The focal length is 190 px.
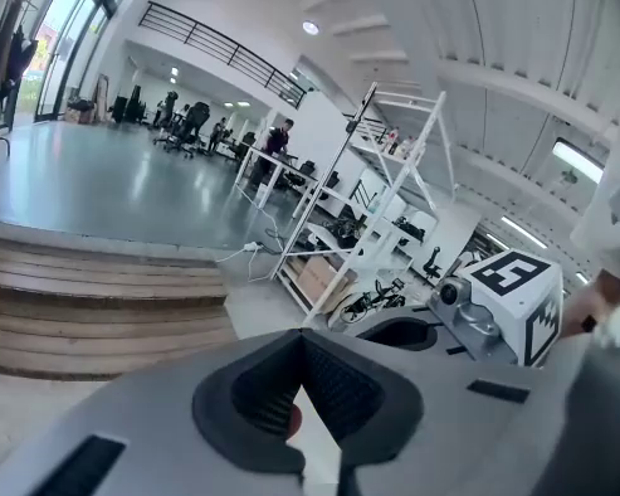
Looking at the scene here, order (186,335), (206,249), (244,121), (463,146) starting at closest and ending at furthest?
(186,335) → (206,249) → (463,146) → (244,121)

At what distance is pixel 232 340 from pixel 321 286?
2.655ft

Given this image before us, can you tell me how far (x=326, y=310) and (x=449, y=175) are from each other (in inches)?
79.06

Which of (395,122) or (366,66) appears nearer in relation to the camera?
(395,122)

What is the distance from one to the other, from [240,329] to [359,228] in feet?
4.359

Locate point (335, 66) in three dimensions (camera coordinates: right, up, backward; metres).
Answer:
(1.162, 7.387, -5.824)

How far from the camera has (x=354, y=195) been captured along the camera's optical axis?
17.702ft

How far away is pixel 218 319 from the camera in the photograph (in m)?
1.076

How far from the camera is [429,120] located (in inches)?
40.53

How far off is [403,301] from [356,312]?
0.884 meters

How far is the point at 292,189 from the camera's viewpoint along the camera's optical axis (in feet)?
20.495

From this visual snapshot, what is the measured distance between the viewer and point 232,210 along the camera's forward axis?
7.487ft

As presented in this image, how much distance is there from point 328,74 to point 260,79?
2.799m

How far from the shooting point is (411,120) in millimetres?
1276

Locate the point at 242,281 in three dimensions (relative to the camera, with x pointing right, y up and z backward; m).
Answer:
(-0.618, -0.311, -1.661)

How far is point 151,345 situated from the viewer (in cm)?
70.2

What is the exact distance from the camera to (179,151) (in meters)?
3.584

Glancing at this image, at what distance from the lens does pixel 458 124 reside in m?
2.230

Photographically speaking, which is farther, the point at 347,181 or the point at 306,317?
the point at 347,181

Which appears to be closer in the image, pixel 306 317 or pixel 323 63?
pixel 306 317

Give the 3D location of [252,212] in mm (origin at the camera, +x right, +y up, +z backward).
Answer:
(-827, 513, -2600)

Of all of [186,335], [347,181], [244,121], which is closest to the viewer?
[186,335]

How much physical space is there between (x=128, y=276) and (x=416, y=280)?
6443 mm
